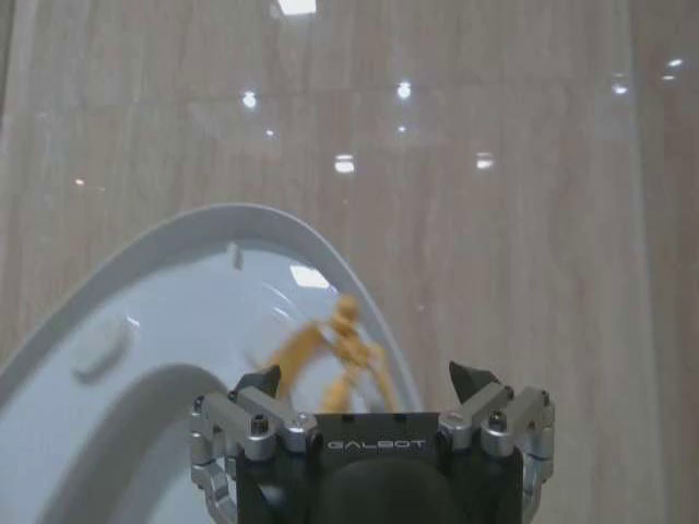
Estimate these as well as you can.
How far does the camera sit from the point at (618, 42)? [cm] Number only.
57.4

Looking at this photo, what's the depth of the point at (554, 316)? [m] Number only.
0.534

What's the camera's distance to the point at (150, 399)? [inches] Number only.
13.0

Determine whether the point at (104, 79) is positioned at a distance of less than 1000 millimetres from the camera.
yep

